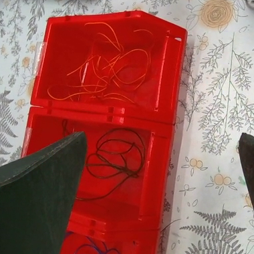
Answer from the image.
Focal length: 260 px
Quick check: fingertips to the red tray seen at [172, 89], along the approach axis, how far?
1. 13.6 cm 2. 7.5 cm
1.

